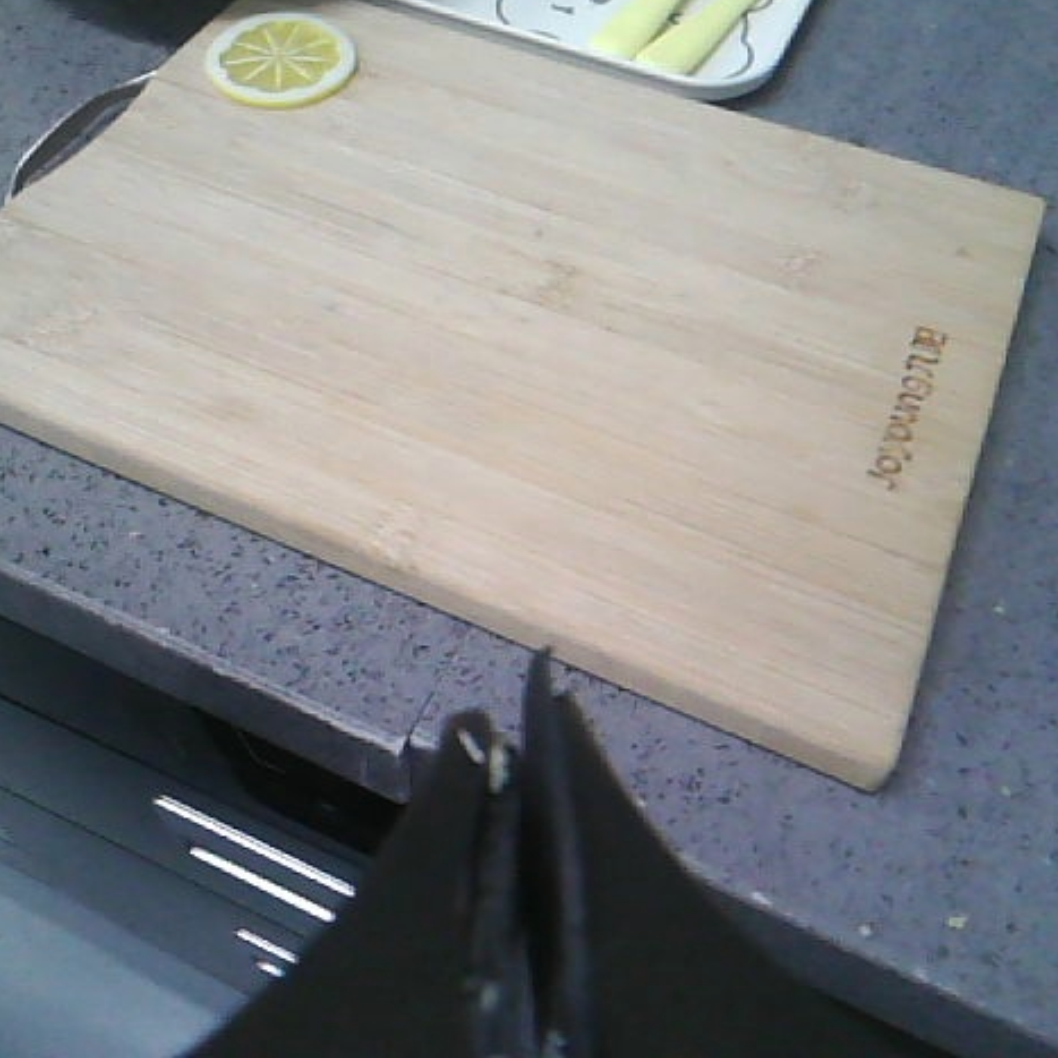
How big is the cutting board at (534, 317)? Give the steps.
Real span ≈ 31.6 cm
Edges: (102, 135), (964, 499)
Span in pixels = √((964 - 102)² + (499 - 135)²) = 936 px
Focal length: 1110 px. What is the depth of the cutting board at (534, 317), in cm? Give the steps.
Depth = focal length × real span / span in pixels = 1110 × 31.6 / 936 = 37.5 cm
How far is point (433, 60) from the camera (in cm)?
44.0
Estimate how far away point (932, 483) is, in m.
0.324
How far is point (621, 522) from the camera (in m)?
0.314
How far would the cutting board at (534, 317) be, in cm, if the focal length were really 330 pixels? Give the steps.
Depth = focal length × real span / span in pixels = 330 × 31.6 / 936 = 11.1 cm
